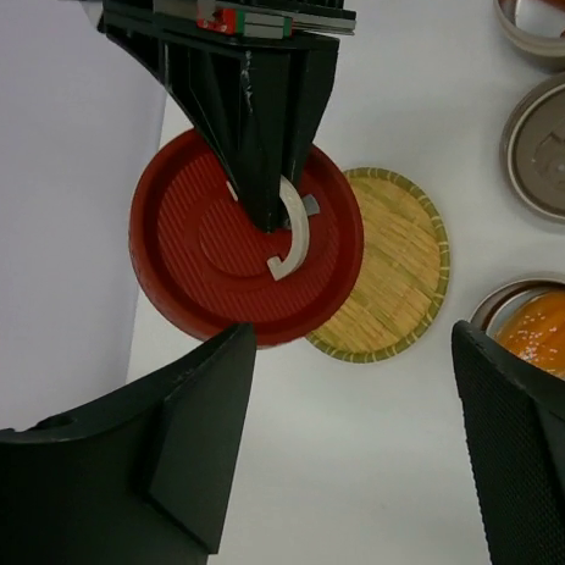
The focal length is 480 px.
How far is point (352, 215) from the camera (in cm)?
24.0
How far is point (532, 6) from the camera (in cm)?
38.6
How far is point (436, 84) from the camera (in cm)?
43.0
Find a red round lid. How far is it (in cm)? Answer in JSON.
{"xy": [200, 256], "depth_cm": 22.3}
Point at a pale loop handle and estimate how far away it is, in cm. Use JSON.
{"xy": [280, 266], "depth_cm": 22.6}
